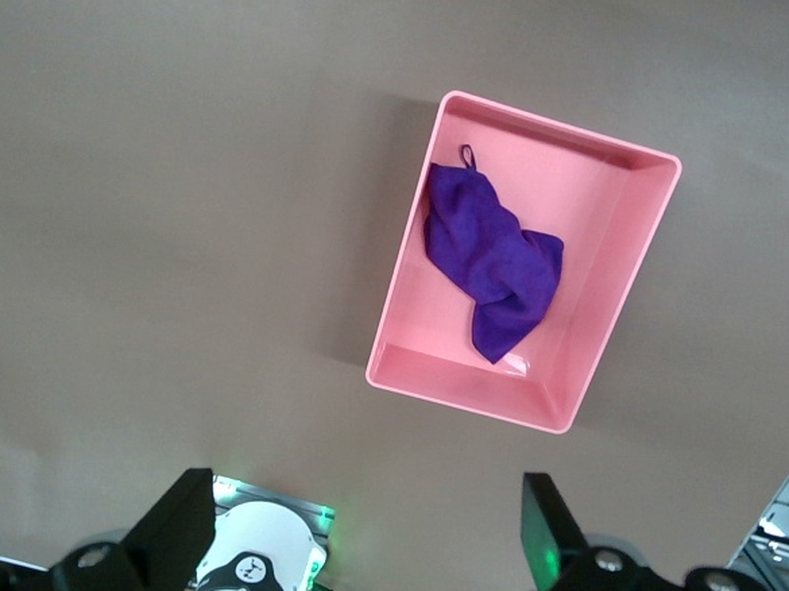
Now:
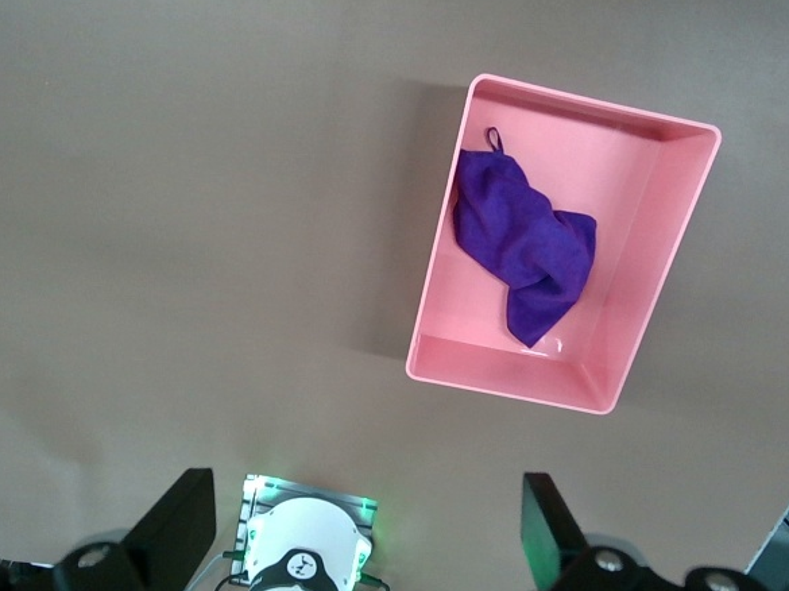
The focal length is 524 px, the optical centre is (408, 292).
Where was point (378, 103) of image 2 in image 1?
[356, 113]
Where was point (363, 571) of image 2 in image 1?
[316, 581]
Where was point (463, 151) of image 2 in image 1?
[435, 166]
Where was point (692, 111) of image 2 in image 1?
[660, 142]
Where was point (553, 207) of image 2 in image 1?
[521, 226]
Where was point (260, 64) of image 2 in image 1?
[244, 68]
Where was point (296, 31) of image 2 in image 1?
[280, 39]
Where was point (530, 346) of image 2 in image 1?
[494, 362]
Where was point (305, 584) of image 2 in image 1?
[252, 588]
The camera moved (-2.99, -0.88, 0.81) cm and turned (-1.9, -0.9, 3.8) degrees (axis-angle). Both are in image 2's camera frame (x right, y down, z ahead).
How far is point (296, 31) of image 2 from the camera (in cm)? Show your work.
Match in image 1: (280, 39)
Lens distortion: small
With the camera's turn undone = (280, 39) rotated by (1.9, 0.9, -3.8) degrees = (269, 27)
Shift in x = 269 - 296 = -27 px
Pixels from centre = 269 - 408 = -139 px
Depth = (focal length * move right - pixels from centre * move ahead) / shift = (524 * (-2.99) - (-139) * 0.81) / (-27) = (-1566.76 - (-112.59)) / (-27) = -1454.17 / (-27) = 53.9 cm
